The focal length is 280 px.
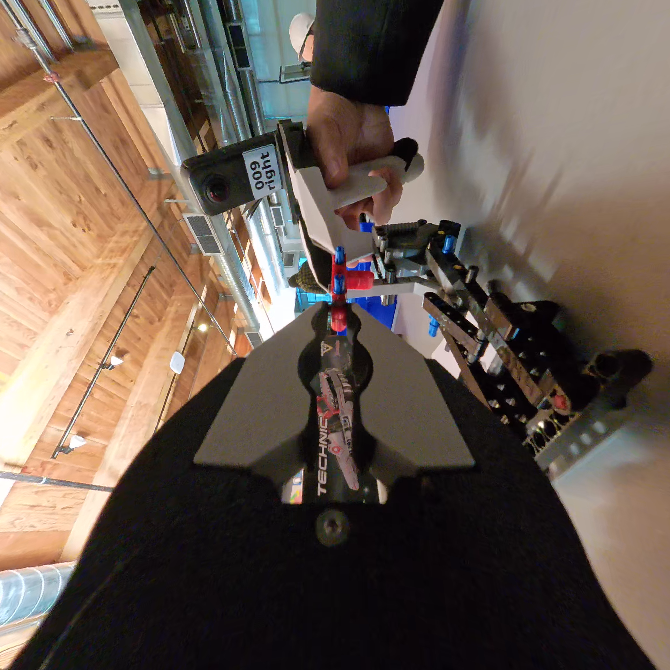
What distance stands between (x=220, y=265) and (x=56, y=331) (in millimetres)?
2411

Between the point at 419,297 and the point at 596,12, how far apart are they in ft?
0.803

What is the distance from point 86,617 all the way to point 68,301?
11.712ft

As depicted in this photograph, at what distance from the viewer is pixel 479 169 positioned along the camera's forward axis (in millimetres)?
180

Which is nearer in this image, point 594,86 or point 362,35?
point 594,86

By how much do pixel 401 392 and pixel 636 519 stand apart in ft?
0.269

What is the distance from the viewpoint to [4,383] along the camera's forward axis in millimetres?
2161

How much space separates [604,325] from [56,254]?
3706 mm

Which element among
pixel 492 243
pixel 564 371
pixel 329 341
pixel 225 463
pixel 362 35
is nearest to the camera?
pixel 225 463

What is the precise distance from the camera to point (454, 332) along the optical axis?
14.4 centimetres

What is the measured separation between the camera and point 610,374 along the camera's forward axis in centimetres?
7.8

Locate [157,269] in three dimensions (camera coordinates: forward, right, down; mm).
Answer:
(3979, -2507, -921)

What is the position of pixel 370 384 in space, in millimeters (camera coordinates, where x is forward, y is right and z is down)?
(86, 11, 15)

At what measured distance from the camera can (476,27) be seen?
18.1 cm

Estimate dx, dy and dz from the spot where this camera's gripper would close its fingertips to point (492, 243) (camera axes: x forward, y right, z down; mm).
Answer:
(13, 93, -39)

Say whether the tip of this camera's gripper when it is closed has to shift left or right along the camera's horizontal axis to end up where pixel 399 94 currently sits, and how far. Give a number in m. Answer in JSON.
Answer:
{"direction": "right", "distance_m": 0.051}

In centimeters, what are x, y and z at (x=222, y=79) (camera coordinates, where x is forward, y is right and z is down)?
(494.6, -197.4, -450.4)

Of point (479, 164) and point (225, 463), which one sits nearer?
point (225, 463)

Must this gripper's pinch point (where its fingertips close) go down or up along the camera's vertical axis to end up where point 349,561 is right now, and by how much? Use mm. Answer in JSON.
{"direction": "down", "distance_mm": 51}

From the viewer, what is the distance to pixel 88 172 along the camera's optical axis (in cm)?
290.4

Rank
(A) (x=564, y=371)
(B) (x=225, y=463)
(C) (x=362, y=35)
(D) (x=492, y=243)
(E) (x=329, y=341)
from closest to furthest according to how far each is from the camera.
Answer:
(B) (x=225, y=463) → (A) (x=564, y=371) → (D) (x=492, y=243) → (C) (x=362, y=35) → (E) (x=329, y=341)

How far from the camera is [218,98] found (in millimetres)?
4627

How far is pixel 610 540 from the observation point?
94 mm

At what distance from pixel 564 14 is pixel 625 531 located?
0.617 feet

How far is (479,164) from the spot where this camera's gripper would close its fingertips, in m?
0.135

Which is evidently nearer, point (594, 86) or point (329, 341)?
point (594, 86)

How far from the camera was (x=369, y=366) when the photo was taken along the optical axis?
94 mm
